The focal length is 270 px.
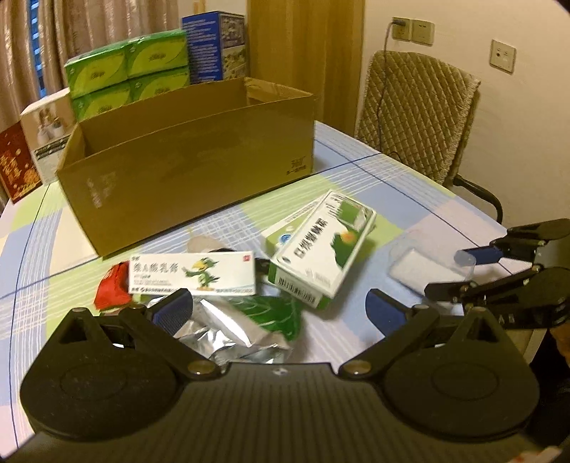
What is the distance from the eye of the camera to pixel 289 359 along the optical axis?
0.201m

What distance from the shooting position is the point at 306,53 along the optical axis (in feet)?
2.498

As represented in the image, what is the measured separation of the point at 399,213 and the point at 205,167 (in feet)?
0.871

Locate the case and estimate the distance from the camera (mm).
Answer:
[424,264], 218 mm

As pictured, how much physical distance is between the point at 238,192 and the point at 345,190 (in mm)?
159

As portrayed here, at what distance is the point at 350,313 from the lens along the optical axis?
0.235 meters

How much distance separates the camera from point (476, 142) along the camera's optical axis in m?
0.662

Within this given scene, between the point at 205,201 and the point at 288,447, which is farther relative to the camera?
the point at 205,201

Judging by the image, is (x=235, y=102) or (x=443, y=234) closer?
(x=443, y=234)

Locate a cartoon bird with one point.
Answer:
(194, 272)

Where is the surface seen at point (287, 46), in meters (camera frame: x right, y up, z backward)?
(0.023, 0.576, -0.708)

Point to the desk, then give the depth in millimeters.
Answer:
(410,185), 402 millimeters

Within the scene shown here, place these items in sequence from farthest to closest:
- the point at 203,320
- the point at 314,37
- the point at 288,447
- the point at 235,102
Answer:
the point at 314,37
the point at 235,102
the point at 203,320
the point at 288,447

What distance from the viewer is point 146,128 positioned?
41.8 cm

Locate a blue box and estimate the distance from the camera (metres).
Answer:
(214, 46), 0.475 metres

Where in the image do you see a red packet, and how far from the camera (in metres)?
(114, 287), 0.231 metres

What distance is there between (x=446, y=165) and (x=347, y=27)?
2.039 ft

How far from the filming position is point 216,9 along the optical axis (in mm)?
694

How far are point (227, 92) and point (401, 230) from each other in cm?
39.9

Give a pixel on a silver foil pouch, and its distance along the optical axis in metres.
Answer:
(221, 331), 0.188 metres

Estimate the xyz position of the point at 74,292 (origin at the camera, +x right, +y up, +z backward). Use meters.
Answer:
(-0.250, -0.080, -0.246)

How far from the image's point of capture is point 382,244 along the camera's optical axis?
0.304m

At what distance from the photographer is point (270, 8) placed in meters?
0.596
